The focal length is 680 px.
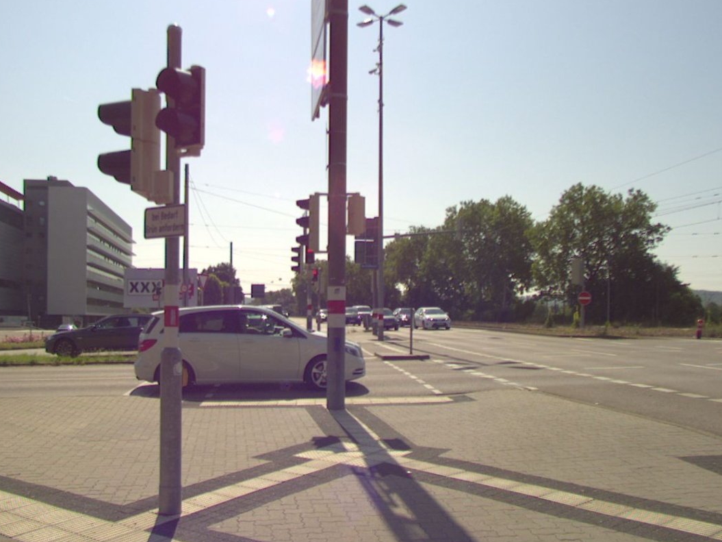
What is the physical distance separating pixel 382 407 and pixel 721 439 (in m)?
4.46

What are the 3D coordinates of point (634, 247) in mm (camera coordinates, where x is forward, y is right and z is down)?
(68876, 25565, -2056)

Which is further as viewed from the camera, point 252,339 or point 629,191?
point 629,191

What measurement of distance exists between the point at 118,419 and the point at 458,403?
506cm

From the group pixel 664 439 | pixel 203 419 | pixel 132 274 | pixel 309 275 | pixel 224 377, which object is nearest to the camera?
pixel 664 439

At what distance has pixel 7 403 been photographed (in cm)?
951

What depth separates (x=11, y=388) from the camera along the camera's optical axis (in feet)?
39.6

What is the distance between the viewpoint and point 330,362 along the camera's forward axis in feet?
40.4

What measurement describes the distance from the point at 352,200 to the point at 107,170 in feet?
18.7

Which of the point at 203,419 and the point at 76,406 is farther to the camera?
the point at 76,406

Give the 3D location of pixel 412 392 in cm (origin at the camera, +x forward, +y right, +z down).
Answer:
(1195, 87, 206)

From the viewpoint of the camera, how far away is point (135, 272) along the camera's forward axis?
72208 millimetres

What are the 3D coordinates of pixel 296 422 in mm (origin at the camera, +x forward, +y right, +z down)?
(8846, -854, 1934)

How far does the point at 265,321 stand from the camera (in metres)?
12.1

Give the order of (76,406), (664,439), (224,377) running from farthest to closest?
(224,377), (76,406), (664,439)

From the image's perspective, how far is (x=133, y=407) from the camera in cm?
970

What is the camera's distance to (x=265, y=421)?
8.82 metres

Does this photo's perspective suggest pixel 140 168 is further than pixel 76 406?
No

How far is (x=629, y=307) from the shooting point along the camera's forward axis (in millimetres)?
69482

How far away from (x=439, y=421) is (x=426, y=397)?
259 centimetres

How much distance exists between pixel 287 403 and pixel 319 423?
190 centimetres

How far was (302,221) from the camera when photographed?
1017 centimetres

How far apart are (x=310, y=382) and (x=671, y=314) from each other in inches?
2315
